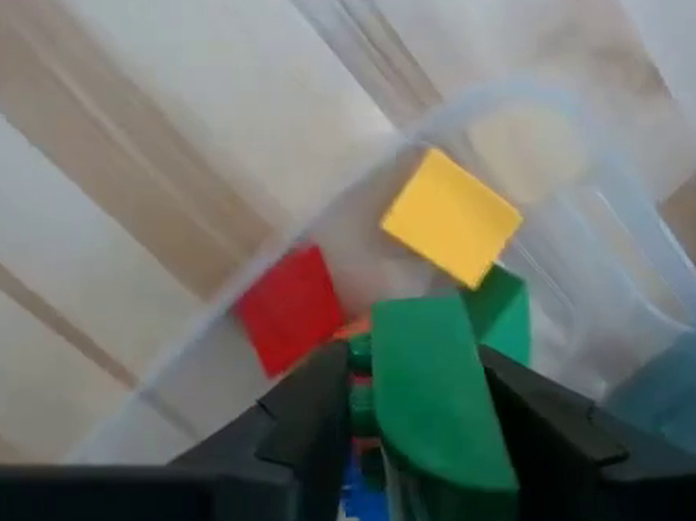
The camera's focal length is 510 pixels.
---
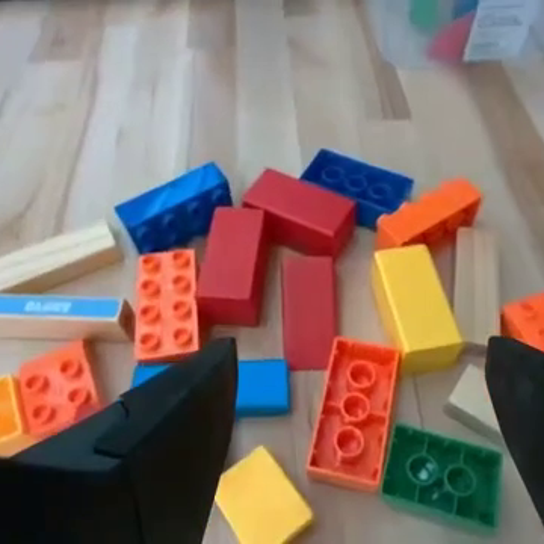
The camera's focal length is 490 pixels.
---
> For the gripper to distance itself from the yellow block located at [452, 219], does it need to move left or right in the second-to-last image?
left
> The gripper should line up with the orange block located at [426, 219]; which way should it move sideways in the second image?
right
